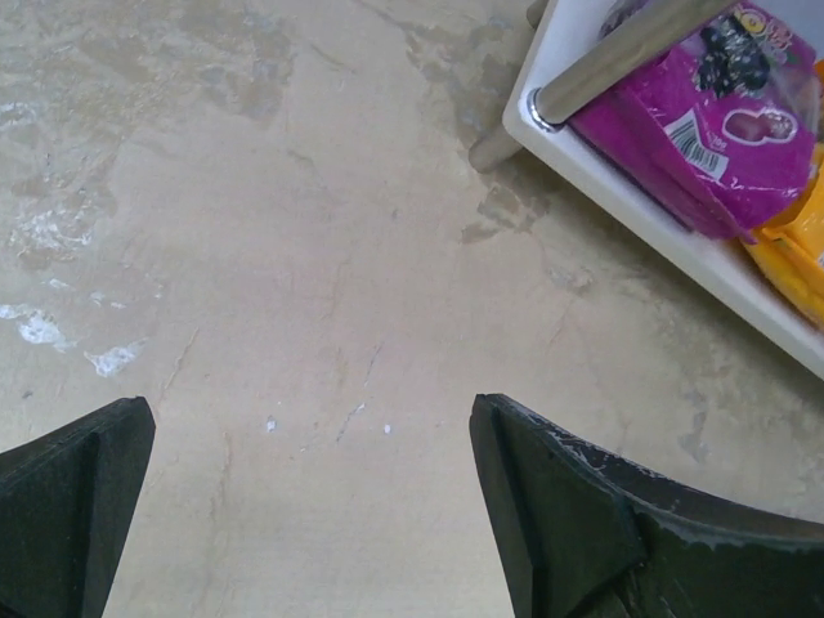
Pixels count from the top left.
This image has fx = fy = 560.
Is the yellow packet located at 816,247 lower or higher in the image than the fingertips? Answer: higher
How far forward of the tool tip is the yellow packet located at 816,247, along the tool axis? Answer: 0.18 m
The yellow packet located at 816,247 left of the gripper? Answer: nope
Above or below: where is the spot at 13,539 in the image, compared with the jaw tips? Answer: below
